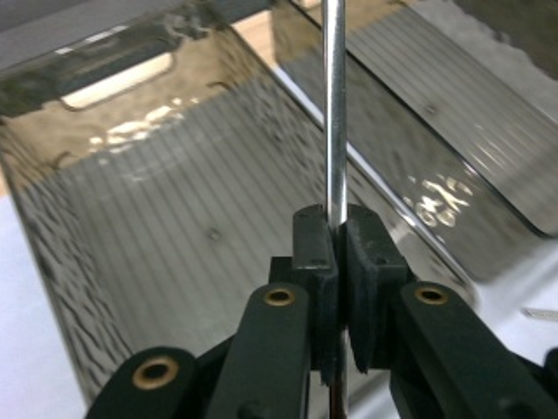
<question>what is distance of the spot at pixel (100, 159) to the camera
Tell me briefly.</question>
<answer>The spot at pixel (100, 159) is at a depth of 29.4 centimeters.</answer>
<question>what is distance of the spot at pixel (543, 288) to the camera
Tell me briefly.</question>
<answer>The spot at pixel (543, 288) is at a depth of 23.0 centimeters.</answer>
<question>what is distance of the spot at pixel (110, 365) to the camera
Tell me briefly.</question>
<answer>The spot at pixel (110, 365) is at a depth of 18.3 centimeters.</answer>
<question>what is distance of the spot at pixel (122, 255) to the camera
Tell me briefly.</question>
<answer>The spot at pixel (122, 255) is at a depth of 25.5 centimeters.</answer>
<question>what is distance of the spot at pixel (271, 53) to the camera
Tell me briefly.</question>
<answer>The spot at pixel (271, 53) is at a depth of 34.1 centimeters.</answer>
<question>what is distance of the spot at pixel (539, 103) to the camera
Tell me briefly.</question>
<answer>The spot at pixel (539, 103) is at a depth of 29.1 centimeters.</answer>
